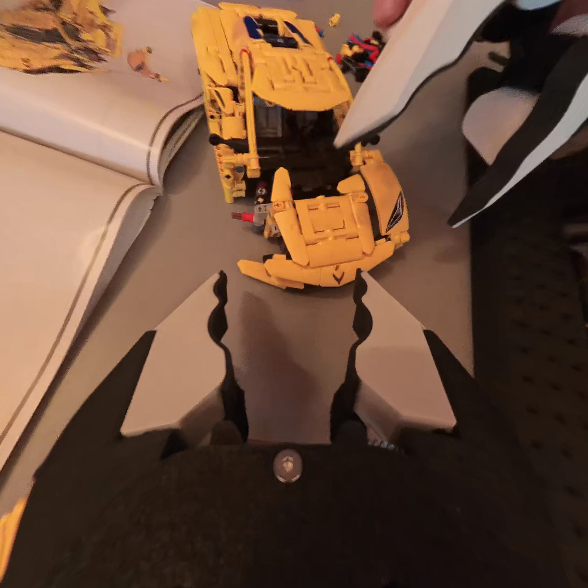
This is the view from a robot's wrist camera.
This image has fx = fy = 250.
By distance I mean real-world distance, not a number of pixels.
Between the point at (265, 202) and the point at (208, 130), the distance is 0.110m.
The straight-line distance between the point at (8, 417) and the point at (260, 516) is 0.166m.
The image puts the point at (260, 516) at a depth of 0.043m.
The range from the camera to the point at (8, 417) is 0.127m.
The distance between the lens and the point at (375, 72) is 0.100m.
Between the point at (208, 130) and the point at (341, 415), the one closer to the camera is the point at (341, 415).
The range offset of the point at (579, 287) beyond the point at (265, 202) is 0.046m.
